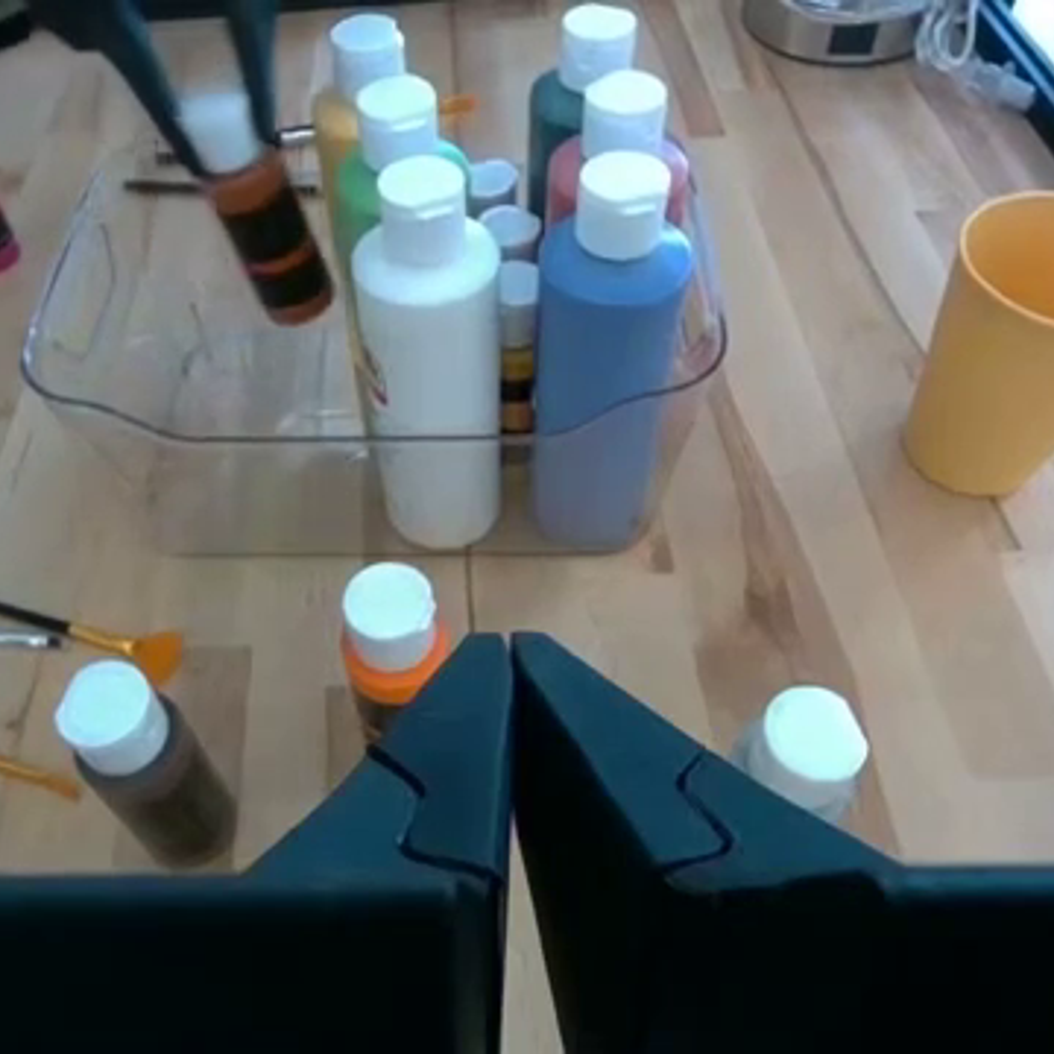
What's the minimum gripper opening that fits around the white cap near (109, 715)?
0.032 metres
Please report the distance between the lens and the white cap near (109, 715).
0.261 metres
